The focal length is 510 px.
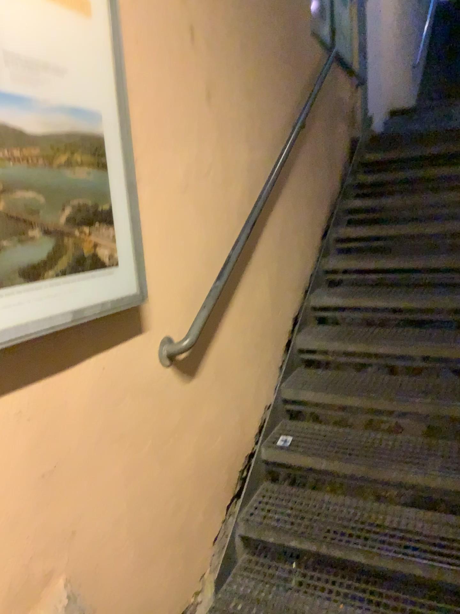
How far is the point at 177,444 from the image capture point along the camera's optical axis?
171cm

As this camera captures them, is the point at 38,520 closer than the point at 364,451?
Yes

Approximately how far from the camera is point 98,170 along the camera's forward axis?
126 cm

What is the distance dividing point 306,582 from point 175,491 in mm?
611

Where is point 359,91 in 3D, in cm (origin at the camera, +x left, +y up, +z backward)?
(-113, 180, -439)

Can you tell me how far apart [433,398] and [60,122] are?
1.81 meters

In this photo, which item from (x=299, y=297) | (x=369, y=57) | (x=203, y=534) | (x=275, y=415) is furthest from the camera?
(x=369, y=57)

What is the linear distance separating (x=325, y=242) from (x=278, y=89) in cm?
101

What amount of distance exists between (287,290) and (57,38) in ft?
5.70

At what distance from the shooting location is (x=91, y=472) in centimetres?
133

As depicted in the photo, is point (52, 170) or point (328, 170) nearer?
point (52, 170)

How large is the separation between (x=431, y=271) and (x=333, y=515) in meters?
1.48

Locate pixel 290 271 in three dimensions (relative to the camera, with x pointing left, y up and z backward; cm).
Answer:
(-32, 15, -266)

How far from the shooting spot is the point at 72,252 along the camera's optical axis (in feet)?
3.91

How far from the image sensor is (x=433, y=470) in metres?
1.97

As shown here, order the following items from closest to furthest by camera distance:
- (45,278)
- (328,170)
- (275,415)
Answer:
(45,278) → (275,415) → (328,170)

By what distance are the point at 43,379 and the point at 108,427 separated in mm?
290

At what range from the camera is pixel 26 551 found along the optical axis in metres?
1.13

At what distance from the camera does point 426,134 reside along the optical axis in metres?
3.90

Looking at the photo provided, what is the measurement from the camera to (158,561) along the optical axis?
1.62 metres

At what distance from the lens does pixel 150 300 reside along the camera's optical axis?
1.56m

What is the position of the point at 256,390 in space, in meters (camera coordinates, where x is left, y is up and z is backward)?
(-0.12, -0.41, -2.30)

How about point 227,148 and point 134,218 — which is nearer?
point 134,218
